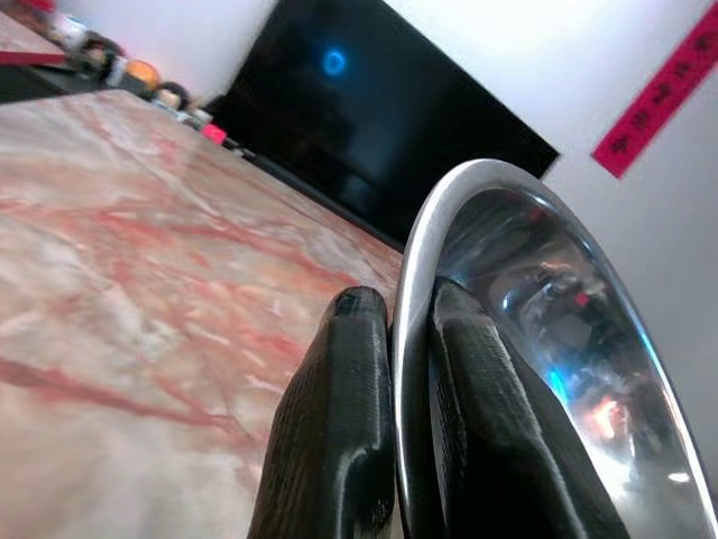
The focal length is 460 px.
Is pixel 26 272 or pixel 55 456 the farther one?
pixel 26 272

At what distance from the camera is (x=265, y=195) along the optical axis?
31.24 inches

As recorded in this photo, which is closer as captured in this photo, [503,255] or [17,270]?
[503,255]

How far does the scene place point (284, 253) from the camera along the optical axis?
2.023ft

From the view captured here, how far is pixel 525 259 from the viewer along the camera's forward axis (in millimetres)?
169

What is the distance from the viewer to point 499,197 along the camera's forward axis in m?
0.140

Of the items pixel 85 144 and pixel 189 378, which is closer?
pixel 189 378

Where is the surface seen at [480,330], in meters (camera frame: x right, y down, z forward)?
(0.018, 0.009, 0.072)

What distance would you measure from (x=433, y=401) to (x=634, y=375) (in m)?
0.150

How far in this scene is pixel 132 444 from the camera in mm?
243

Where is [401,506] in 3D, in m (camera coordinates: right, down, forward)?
(0.005, 0.033, 0.064)

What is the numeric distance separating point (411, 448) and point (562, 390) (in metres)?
0.139

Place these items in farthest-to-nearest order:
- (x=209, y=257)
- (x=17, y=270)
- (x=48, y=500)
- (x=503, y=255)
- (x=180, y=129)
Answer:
1. (x=180, y=129)
2. (x=209, y=257)
3. (x=17, y=270)
4. (x=48, y=500)
5. (x=503, y=255)

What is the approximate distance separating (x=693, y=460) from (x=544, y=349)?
0.067 metres

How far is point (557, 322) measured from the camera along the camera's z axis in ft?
0.599

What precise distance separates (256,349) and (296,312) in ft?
0.357

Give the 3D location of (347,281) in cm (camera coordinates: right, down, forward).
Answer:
(-2.6, 1.5, 67.4)

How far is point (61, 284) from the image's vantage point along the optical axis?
0.311m

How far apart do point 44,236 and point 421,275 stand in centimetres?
36.1

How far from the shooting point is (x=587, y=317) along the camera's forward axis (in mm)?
184

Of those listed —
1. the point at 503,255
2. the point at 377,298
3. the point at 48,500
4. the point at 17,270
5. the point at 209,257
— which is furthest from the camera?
the point at 209,257

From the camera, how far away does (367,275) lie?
75.6 cm

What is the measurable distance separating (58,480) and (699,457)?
27.1 centimetres
